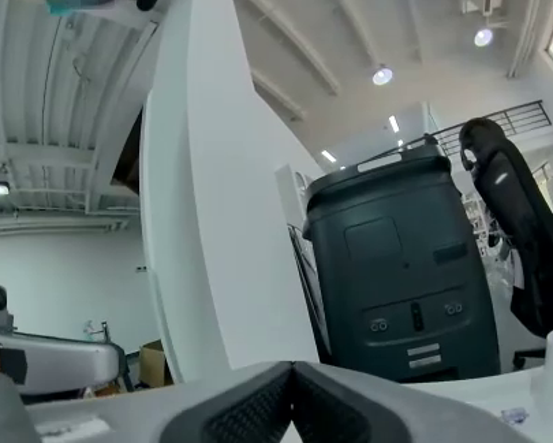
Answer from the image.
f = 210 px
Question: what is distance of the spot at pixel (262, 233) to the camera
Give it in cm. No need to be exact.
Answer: 42 centimetres, roughly.

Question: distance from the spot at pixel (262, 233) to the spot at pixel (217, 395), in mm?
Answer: Around 363 millimetres, point to point.

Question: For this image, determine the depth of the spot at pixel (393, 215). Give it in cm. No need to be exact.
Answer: Maybe 55 centimetres.

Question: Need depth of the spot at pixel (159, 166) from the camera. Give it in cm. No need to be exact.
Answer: Around 43 centimetres.

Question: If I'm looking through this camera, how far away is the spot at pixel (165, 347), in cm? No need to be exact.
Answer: Looks like 93 centimetres.

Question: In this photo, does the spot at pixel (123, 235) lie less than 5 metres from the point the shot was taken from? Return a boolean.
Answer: true

